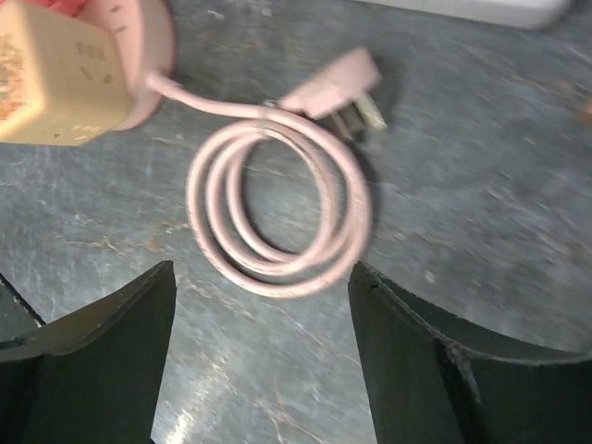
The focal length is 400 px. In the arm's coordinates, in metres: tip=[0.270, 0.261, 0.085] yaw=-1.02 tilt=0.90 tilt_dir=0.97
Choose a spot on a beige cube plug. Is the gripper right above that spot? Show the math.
Beige cube plug: pixel (38, 75)
Spot straight below the gripper: (319, 246)
Error right in the image ≈ -0.112 m
Error up in the image ≈ 0.083 m
Image right, in the arm's axes = (cos(yaw), sin(yaw)) = (cos(-1.02), sin(-1.02)) = (0.523, -0.852)
Image up, in the arm's axes = (-sin(yaw), cos(yaw)) = (0.852, 0.523)
Move = error right × image right + error up × image up = -0.112 × (0.523, -0.852) + 0.083 × (0.852, 0.523) = (0.012, 0.139) m
Target = tip + move = (0.270, 0.261) + (0.012, 0.139) = (0.282, 0.400) m
Distance to move = √(0.012² + 0.139²) = 0.140 m
Lined up (within 0.02 m)? 0.140 ≥ 0.02, so no
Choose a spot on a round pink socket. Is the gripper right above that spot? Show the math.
Round pink socket: pixel (154, 38)
Spot straight below the gripper: (319, 246)
Error right in the image ≈ -0.100 m
Error up in the image ≈ 0.118 m
Image right, in the arm's axes = (cos(yaw), sin(yaw)) = (cos(-1.02), sin(-1.02)) = (0.523, -0.852)
Image up, in the arm's axes = (-sin(yaw), cos(yaw)) = (0.852, 0.523)
Move = error right × image right + error up × image up = -0.100 × (0.523, -0.852) + 0.118 × (0.852, 0.523) = (0.048, 0.147) m
Target = tip + move = (0.270, 0.261) + (0.048, 0.147) = (0.318, 0.408) m
Distance to move = √(0.048² + 0.147²) = 0.155 m
Lined up (within 0.02 m)? 0.155 ≥ 0.02, so no
